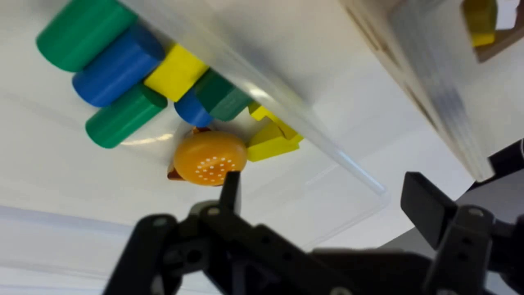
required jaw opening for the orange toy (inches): 2.6
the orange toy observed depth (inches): 10.2
